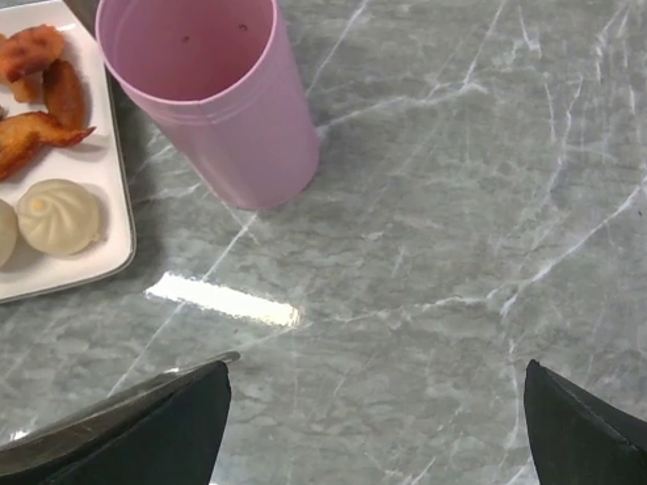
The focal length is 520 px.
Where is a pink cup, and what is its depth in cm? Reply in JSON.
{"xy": [208, 66], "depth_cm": 39.0}
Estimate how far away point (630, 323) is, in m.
0.414
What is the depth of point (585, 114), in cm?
44.5
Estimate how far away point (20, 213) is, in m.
0.386
